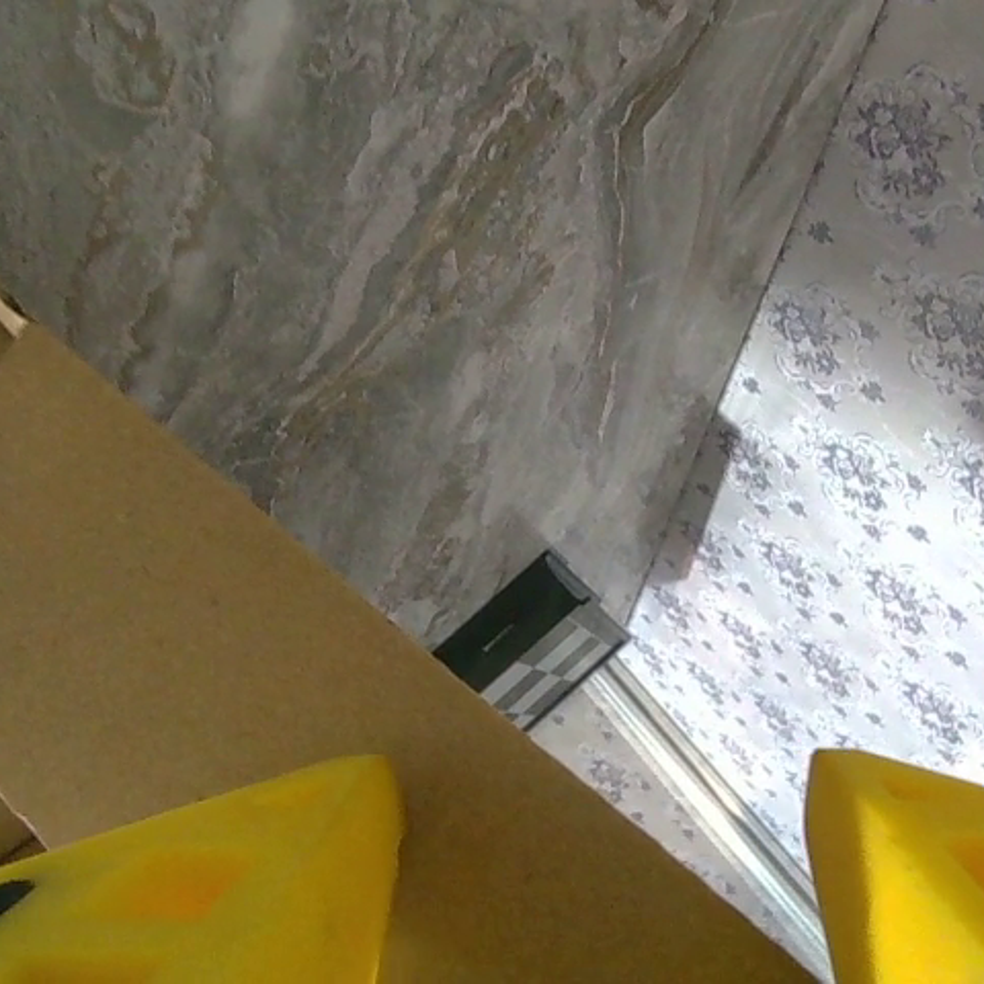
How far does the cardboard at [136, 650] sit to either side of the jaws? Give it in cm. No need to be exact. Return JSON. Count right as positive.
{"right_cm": -6}

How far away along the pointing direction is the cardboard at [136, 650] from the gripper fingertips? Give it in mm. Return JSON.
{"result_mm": 15}

